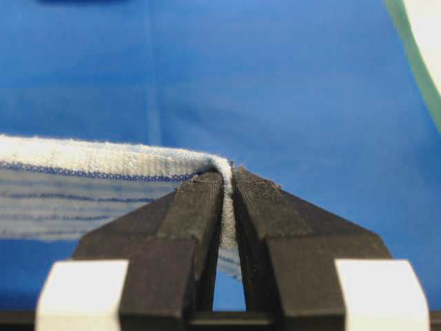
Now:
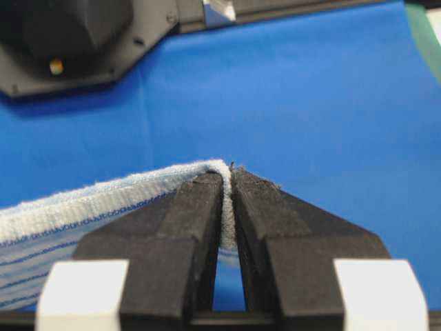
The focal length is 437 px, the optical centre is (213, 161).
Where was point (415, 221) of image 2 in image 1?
[355, 118]
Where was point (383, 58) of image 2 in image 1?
out of view
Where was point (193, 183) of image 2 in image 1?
on the gripper
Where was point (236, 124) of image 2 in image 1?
[223, 35]
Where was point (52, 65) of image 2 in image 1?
out of view
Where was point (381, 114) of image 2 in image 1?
[340, 40]
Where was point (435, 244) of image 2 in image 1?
[366, 136]
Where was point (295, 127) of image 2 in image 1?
[271, 43]
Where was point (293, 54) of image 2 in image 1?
out of view
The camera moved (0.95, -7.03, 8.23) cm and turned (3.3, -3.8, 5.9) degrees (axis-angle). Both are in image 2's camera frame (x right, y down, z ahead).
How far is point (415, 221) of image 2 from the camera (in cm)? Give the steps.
Same point in image 1: (355, 118)
Lens distortion: small
With the camera's turn undone = (355, 118) rotated by (-3.3, 3.8, -5.9) degrees = (383, 126)
Shift in y = 126 - 221 = -95 px
Pixels from centre = 126 - 161 = -35 px
Depth = (focal length × move down - pixels from centre × move ahead) / shift = (437 × (-7.03) - (-35) × 8.23) / (-95) = (-3072.11 - (-288.05)) / (-95) = -2784.06 / (-95) = 29.3 cm
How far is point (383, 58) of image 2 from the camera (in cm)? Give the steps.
Same point in image 1: out of view, so can't triangulate
Estimated depth ≈ 37.2 cm
